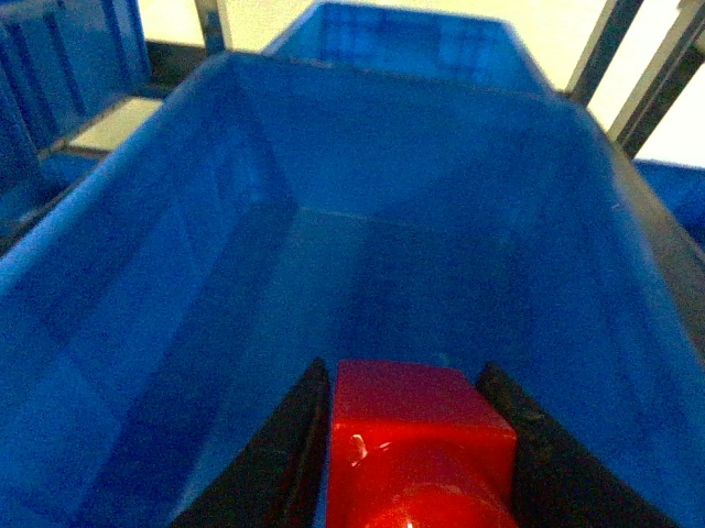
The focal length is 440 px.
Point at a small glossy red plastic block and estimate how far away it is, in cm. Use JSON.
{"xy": [422, 450], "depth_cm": 6.8}
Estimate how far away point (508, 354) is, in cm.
38.8
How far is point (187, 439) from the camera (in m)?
0.314
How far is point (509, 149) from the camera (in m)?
0.400
